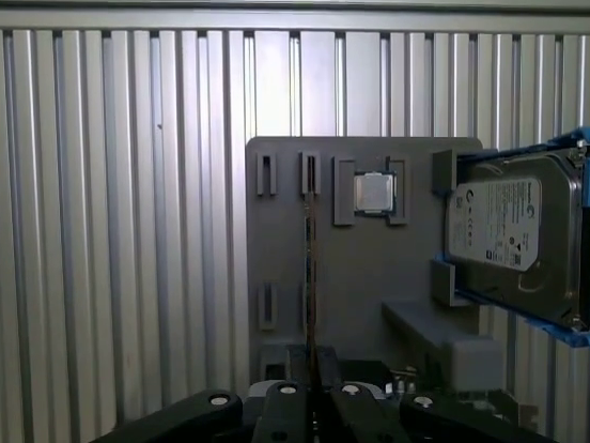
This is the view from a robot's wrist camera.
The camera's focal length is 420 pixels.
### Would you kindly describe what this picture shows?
A gripper reaches toward a grey fixture holding computer parts, including a processor and a hard drive in a blue frame, in front of a ridged metallic surface.

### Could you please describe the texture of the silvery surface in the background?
It is ridged, with straight parallel grooves running up and down.

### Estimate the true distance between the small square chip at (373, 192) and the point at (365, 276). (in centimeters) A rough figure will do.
7

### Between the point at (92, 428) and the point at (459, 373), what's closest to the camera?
point at (459, 373)

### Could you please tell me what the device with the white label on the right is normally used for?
It is a hard drive, which is normally used for storing computer data.

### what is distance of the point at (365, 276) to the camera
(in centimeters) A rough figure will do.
37

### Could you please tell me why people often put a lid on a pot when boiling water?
A lid traps heat, so the water comes to a boil faster.

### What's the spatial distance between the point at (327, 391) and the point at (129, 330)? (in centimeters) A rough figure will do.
29

